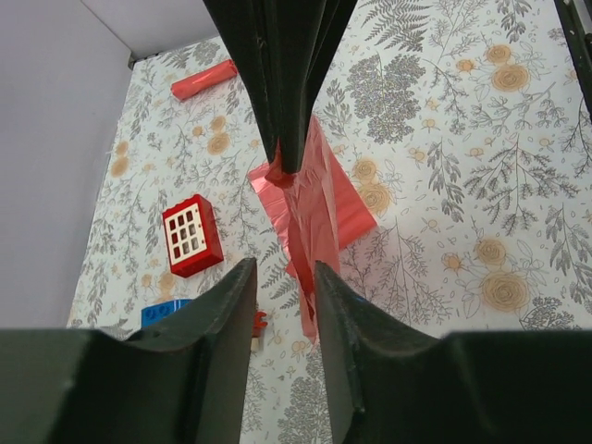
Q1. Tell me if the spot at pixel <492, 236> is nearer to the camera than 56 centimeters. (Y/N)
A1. Y.

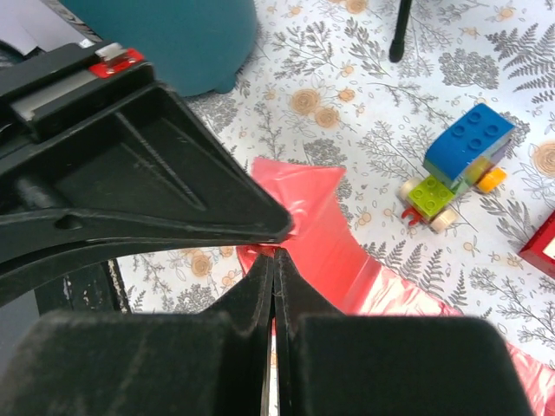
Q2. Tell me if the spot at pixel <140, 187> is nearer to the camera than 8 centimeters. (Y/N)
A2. N.

